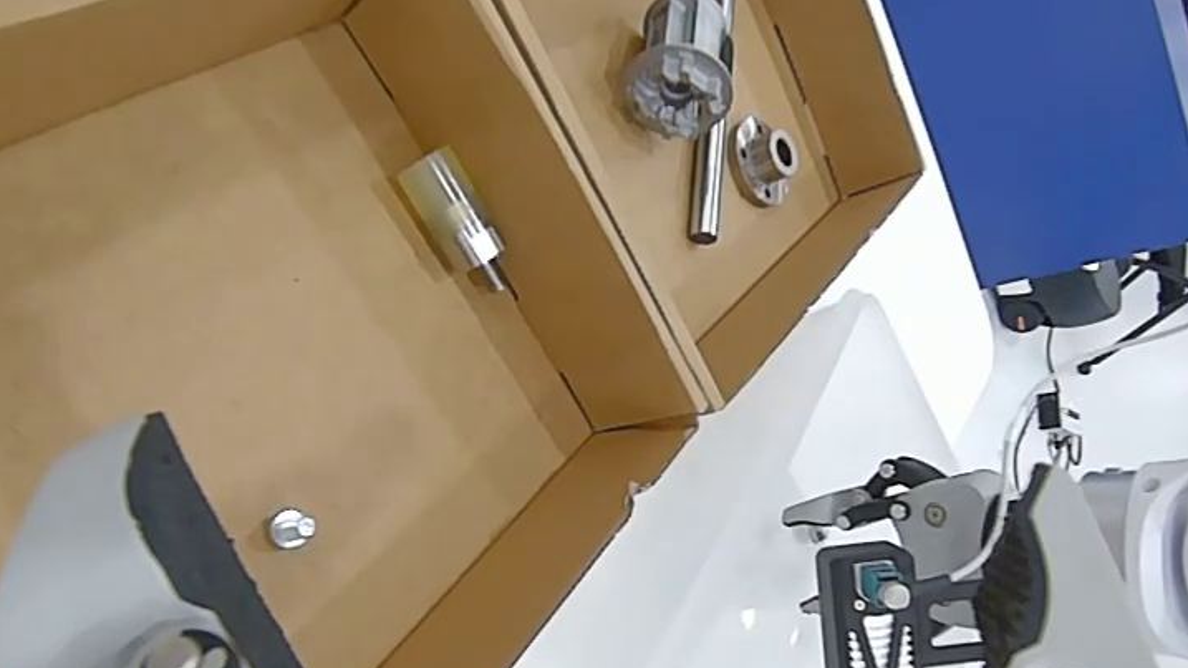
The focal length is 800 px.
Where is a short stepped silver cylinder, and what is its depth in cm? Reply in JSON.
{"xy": [456, 209], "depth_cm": 31.0}
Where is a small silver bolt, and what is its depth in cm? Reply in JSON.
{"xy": [287, 529], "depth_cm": 25.8}
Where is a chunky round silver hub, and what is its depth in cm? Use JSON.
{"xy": [671, 65], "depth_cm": 39.4}
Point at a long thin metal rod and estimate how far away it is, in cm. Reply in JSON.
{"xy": [705, 196], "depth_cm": 44.8}
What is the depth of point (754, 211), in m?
0.504
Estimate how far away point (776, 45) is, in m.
0.545
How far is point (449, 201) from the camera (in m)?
0.308
